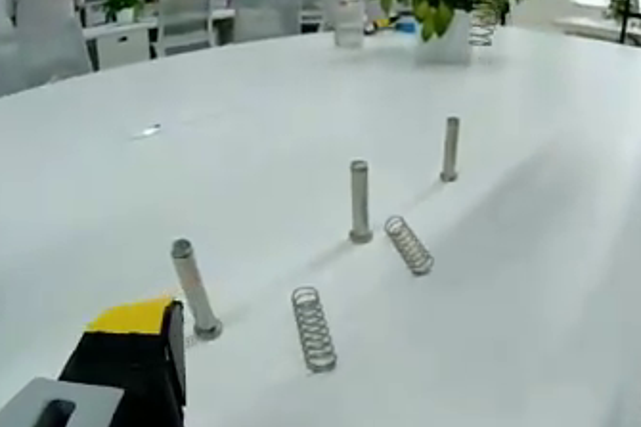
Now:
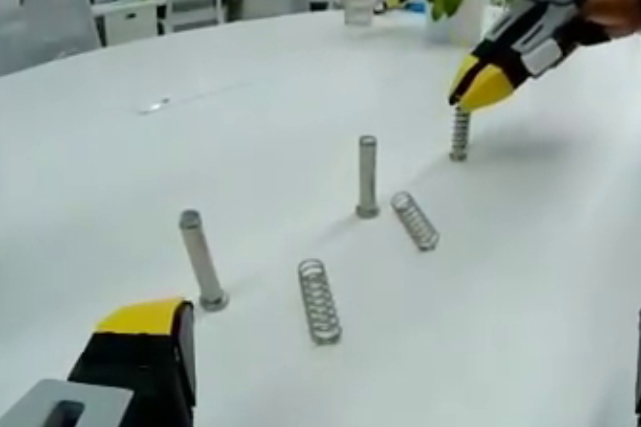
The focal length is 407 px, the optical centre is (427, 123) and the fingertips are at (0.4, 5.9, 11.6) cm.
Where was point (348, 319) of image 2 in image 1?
[343, 345]
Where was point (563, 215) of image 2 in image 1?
[560, 236]
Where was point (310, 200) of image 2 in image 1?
[303, 226]
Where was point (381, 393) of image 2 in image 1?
[378, 418]
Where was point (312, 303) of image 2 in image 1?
[307, 331]
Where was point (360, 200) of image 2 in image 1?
[353, 225]
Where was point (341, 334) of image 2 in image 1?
[336, 361]
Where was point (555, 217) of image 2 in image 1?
[553, 238]
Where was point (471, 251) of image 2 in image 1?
[468, 275]
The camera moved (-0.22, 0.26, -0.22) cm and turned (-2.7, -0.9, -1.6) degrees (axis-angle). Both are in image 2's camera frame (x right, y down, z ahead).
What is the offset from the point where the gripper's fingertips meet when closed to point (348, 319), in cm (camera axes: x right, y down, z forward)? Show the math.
In image 1: (343, 345)
Lens distortion: too large to triangulate
Estimated depth ≈ 19.1 cm
Right of the camera ≈ -4.1 cm
Down from the camera ≈ 10.1 cm
From the fingertips = (right, down, depth) − fingertips = (-4.1, 10.1, 19.1) − (0.4, 5.9, 11.6) = (-4.5, 4.2, 7.5) cm
Would the fingertips close on that exact spot? no
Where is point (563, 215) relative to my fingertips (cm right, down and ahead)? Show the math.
In image 1: (560, 236)
Lens distortion: small
Corrected for the turn = (560, 236) rotated by (2.7, 0.9, 1.6) degrees = (563, 220)
Disparity in y = 220 − 215 = 5 px, too small to triangulate
Estimated depth ≈ 29.6 cm
Right of the camera ≈ 10.5 cm
Down from the camera ≈ 7.1 cm
From the fingertips = (right, down, depth) − fingertips = (10.5, 7.1, 29.6) − (0.4, 5.9, 11.6) = (10.1, 1.2, 18.0) cm
Would the fingertips close on that exact spot? no
